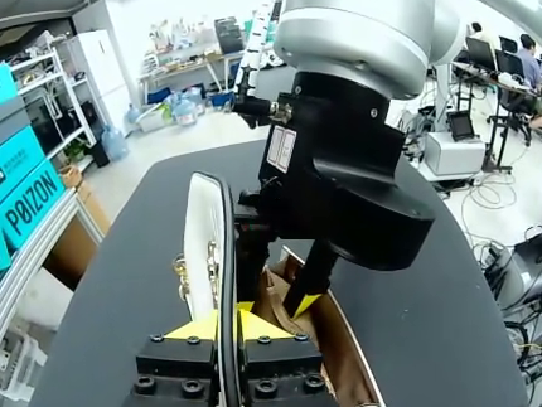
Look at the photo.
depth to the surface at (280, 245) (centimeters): 42.4
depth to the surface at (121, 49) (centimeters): 339.2
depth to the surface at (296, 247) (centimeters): 41.5
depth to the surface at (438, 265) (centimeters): 33.9
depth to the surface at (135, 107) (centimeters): 389.7
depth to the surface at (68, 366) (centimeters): 26.4
